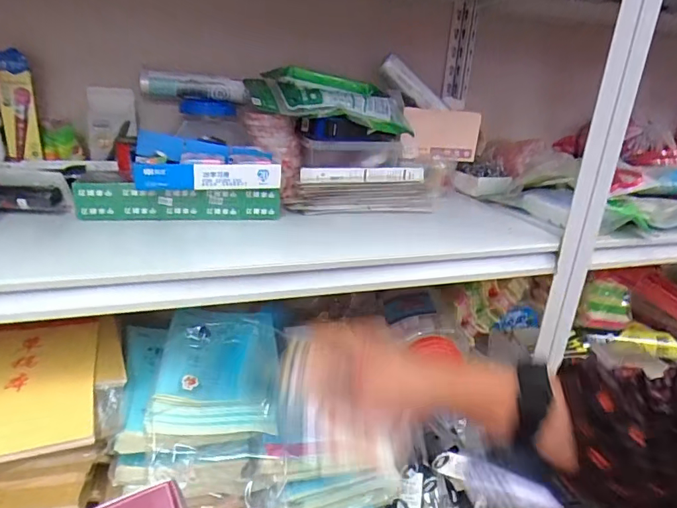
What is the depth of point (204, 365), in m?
0.696
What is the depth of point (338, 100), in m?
0.826
